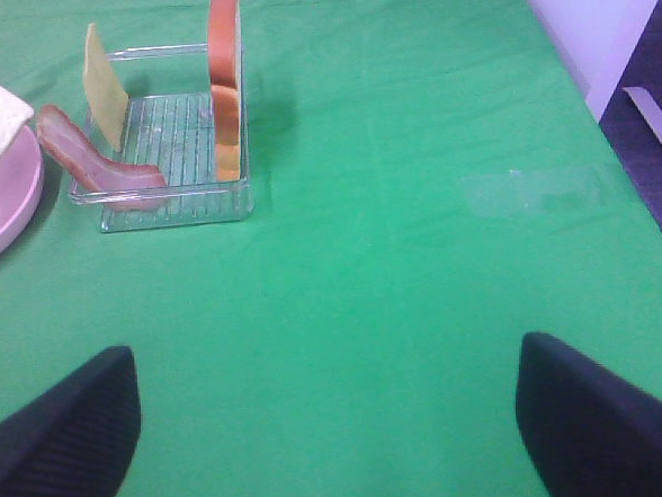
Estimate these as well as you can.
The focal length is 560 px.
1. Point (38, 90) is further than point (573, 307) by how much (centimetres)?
Just about 15 cm.
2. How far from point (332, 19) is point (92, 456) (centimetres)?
approx 62 cm
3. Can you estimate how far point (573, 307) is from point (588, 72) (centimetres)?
Looks like 39 cm.
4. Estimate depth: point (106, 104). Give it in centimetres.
About 49 cm from the camera.
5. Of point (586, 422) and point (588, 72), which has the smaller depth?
Point (586, 422), I think.
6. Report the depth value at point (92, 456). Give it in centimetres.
Point (92, 456) sits about 10 cm away.
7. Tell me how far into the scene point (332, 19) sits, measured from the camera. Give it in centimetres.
It's 64 cm away.
